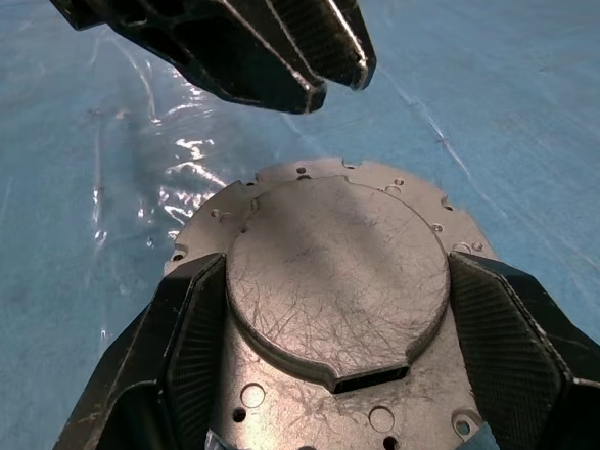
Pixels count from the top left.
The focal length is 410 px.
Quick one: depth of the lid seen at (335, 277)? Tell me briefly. 3.7 inches.
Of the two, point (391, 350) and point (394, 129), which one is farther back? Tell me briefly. Point (394, 129).
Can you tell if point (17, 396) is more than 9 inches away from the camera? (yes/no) No.
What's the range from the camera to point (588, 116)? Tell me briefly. Close to 8.6 inches.
